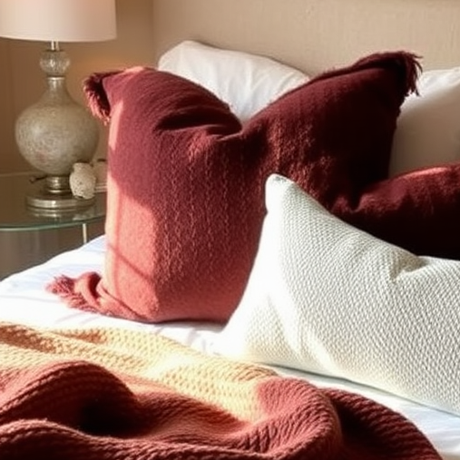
Question: Please tell me how long the fringed burgundy pillow located at (223, 177) is. Give it in m. Roughly is fine. Just the number.
Answer: 0.7

